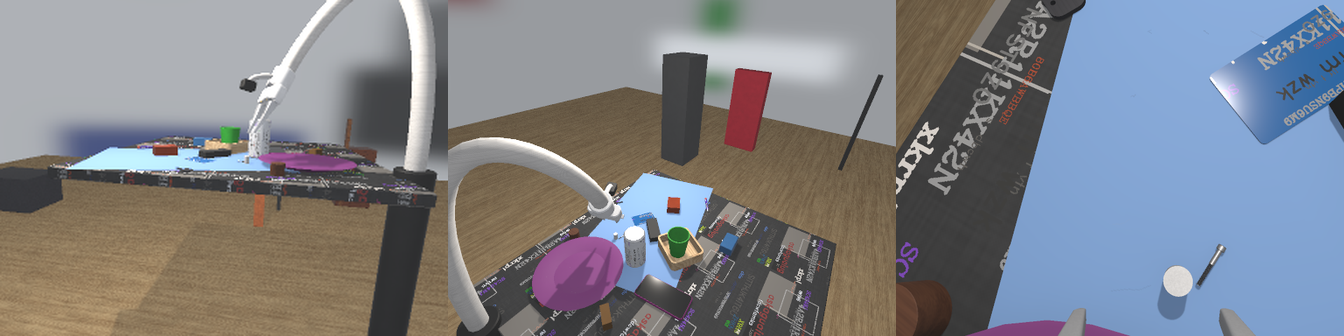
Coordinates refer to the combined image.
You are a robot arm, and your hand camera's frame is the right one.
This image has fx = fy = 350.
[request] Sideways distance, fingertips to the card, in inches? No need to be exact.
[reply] right: 4
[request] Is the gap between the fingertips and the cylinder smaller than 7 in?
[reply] yes
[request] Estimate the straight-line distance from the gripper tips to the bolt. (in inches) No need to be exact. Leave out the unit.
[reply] 4
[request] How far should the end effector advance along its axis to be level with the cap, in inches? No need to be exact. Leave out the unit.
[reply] 2
